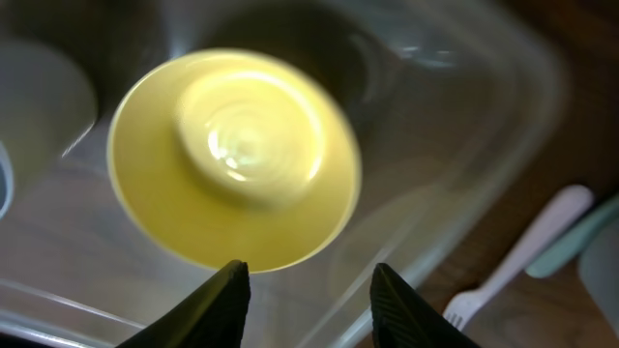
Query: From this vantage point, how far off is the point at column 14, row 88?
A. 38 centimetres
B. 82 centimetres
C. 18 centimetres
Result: C
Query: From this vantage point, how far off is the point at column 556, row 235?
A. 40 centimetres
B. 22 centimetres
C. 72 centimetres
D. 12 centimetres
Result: B
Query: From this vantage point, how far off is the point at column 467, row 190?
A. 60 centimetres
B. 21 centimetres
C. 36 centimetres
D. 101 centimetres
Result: B
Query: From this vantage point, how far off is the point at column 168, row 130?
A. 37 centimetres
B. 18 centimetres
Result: B
